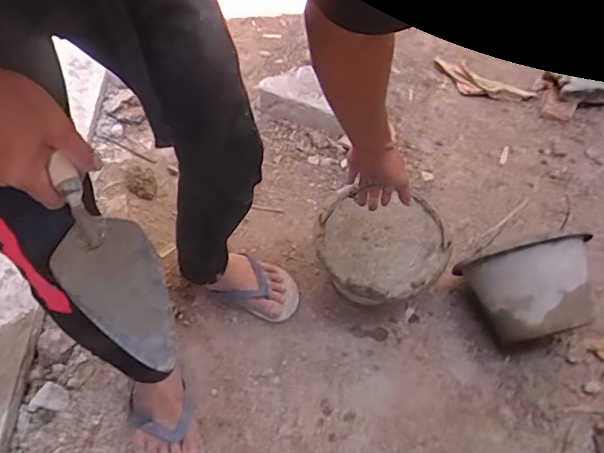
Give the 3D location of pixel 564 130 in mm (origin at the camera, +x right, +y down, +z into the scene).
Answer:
(722, -265, 1362)

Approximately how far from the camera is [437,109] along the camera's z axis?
1411mm

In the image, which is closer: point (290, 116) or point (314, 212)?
point (314, 212)

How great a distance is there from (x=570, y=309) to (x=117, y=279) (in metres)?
0.857

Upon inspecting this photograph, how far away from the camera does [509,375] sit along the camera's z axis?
990mm

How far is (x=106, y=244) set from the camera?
488 mm

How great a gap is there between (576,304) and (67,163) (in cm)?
95.1

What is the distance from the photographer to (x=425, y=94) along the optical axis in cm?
144.0

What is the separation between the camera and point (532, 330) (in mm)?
908

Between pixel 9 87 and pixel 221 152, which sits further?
pixel 221 152

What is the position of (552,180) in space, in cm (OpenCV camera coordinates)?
(64.4, -11.7, 127.3)

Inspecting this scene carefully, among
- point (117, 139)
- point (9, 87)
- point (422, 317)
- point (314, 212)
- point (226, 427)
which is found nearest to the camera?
point (9, 87)

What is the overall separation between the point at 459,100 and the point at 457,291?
63.8cm

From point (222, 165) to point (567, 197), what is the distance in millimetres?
983

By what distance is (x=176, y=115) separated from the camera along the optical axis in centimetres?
58.2

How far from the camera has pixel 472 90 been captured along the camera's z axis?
4.748 ft

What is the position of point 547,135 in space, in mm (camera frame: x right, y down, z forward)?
(672, -249, 1359)

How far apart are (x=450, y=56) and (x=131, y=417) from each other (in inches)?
51.69

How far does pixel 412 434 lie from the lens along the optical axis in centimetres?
88.8

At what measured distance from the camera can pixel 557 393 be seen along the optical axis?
1.004m

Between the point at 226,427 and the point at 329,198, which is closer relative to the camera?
the point at 226,427

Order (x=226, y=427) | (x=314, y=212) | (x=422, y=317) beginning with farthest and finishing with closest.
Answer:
1. (x=314, y=212)
2. (x=422, y=317)
3. (x=226, y=427)

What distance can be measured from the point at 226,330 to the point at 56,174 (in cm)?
60.7
